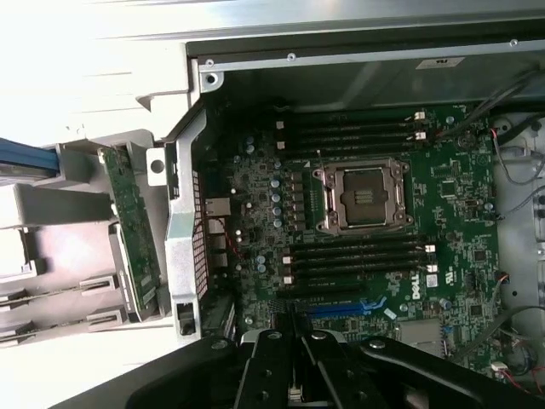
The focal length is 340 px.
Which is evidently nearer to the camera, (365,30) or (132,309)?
(365,30)

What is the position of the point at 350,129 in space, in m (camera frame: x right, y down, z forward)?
(0.083, -0.083, 0.352)

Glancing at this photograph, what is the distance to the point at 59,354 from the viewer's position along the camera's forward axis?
0.372 metres

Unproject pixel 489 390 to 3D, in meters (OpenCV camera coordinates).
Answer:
(0.051, 0.042, 0.077)

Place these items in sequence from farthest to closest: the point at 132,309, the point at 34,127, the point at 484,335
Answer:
1. the point at 34,127
2. the point at 484,335
3. the point at 132,309

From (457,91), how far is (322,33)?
19.1 cm

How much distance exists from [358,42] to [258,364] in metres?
0.197

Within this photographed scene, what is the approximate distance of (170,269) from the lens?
0.666 ft

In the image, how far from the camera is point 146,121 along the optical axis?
1.217 feet

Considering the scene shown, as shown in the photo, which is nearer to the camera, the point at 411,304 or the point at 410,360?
the point at 410,360

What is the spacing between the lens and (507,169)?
1.212 feet

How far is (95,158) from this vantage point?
362 millimetres

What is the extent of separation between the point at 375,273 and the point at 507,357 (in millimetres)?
173

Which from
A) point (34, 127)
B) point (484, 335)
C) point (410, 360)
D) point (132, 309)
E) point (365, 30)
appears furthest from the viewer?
point (34, 127)

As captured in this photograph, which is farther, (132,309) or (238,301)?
(238,301)

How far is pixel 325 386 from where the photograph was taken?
3.19 inches

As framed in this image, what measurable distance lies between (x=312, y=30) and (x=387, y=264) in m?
0.245

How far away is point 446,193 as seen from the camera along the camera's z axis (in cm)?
35.6

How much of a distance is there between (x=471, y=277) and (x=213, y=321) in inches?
10.88

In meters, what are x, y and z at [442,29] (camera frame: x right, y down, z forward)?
(0.108, -0.113, 0.209)

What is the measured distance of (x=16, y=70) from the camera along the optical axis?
1.217 ft

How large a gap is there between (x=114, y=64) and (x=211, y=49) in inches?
8.98

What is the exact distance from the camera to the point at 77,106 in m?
0.371
